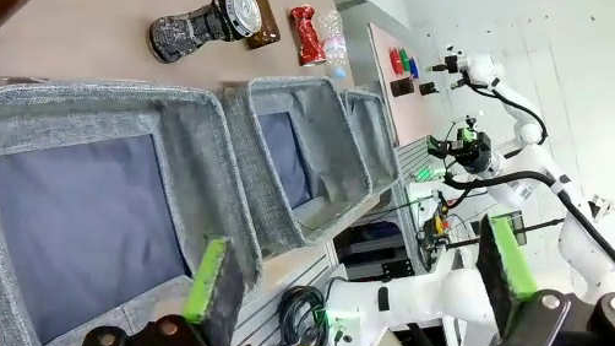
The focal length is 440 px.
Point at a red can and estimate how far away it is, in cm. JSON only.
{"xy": [304, 33], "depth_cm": 88.6}
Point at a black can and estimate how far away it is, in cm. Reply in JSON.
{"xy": [200, 28], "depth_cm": 47.6}
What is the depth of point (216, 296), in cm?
11.1
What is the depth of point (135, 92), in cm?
36.2
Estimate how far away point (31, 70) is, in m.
0.328
